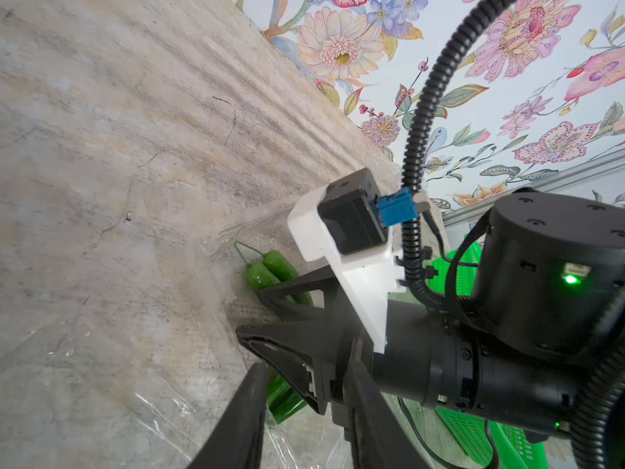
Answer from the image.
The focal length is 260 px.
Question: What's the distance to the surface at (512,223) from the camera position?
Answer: 11.3 cm

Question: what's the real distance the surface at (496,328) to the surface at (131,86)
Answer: 30.0 cm

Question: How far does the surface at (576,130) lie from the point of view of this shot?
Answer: 57.8 cm

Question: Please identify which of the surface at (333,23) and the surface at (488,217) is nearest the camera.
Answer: the surface at (488,217)

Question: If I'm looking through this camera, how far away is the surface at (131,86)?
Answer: 21.4 cm

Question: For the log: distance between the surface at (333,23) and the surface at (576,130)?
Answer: 58.8 cm

